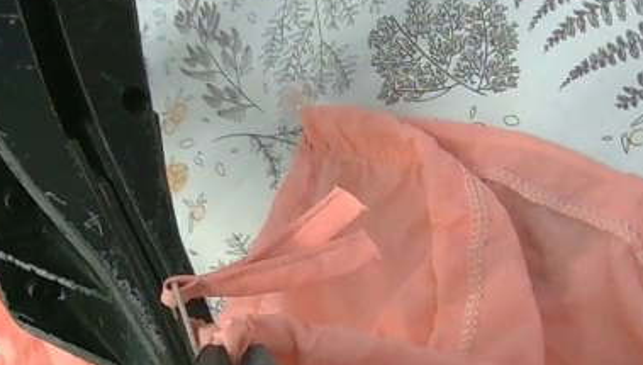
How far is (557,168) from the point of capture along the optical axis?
0.27 meters

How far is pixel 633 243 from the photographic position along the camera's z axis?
242 millimetres

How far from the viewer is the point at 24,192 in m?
0.19

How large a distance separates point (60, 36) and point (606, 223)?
0.18 meters

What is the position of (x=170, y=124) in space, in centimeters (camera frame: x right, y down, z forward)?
(-8.0, -3.0, 38.6)

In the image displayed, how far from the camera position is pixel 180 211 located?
0.36m

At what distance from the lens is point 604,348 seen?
0.23 m

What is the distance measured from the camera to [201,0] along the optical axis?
0.41 metres

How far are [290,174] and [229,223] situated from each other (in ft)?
0.13

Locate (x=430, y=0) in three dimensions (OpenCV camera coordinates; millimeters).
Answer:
(45, -77, 333)

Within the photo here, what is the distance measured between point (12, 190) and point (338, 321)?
0.14 metres

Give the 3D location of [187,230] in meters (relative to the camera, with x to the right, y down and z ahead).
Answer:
(-0.065, 0.023, 0.350)

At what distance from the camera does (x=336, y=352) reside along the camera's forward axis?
0.587ft

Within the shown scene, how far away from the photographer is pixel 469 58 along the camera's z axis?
1.019 ft

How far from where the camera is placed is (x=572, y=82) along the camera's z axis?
0.28 m

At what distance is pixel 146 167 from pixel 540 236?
145 mm

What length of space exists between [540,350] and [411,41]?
0.15 m

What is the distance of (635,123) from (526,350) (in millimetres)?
92
